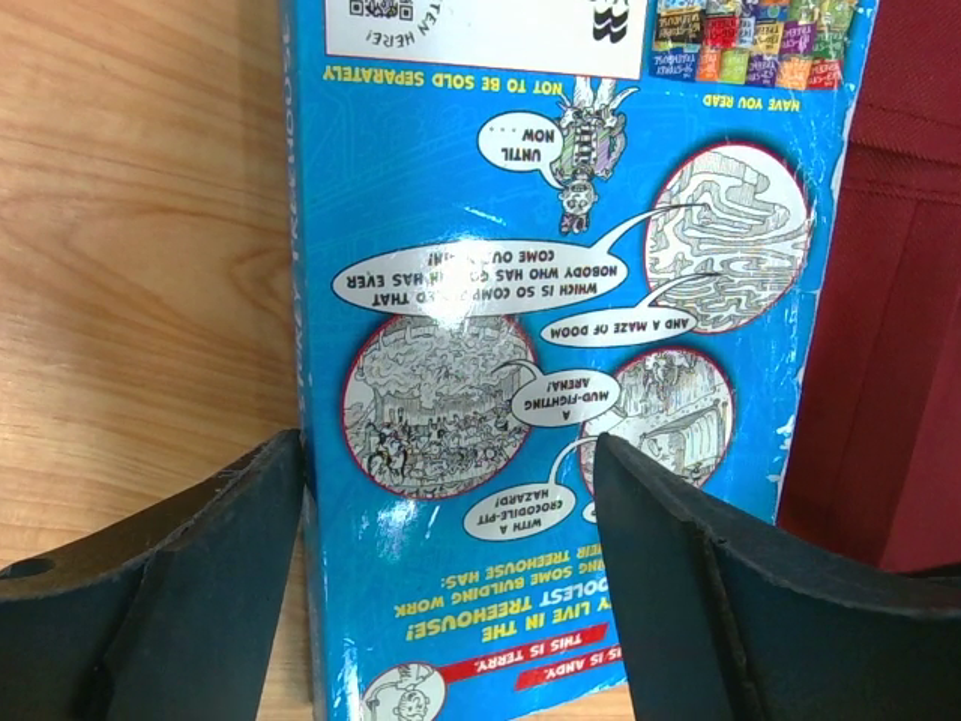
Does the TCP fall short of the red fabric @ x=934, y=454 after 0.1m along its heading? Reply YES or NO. NO
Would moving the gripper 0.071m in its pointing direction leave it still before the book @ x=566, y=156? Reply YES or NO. NO
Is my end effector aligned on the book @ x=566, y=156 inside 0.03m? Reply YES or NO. NO
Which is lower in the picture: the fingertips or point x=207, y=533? point x=207, y=533
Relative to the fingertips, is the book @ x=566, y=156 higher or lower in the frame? higher
